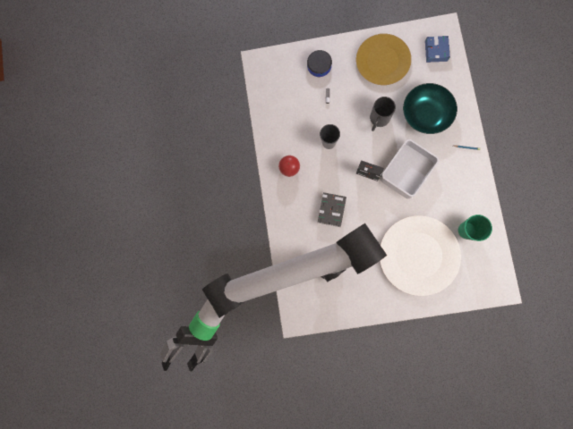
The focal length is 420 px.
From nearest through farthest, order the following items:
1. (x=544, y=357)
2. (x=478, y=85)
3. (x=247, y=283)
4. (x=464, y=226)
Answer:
(x=247, y=283) < (x=464, y=226) < (x=544, y=357) < (x=478, y=85)

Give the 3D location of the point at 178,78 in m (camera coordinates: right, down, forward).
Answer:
(-0.570, -0.722, 2.244)

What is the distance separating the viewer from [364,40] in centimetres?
145.7

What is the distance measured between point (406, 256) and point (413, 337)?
79.9cm

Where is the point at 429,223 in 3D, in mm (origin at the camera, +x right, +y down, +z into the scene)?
(460, 30, 1369)

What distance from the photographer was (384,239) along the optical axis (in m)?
1.37

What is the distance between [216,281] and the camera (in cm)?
92.8

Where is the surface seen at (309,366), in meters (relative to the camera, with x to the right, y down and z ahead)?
(0.108, 0.725, 2.017)

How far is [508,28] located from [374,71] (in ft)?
3.86

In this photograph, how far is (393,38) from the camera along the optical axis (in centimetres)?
145.3

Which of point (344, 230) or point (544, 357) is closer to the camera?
point (344, 230)

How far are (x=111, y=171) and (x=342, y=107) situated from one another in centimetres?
134.2

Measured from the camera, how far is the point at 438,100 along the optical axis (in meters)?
1.42

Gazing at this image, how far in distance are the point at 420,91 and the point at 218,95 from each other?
3.785ft

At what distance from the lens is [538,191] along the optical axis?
204.4 cm

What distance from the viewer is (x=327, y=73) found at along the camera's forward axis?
1.46 meters

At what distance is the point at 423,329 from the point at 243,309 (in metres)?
0.86

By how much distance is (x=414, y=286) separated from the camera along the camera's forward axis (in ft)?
4.43

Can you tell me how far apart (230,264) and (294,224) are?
0.79 m

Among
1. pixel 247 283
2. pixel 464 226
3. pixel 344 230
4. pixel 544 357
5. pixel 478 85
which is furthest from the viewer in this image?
pixel 478 85

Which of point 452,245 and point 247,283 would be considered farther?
point 452,245

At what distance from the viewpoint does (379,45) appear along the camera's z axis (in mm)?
1462
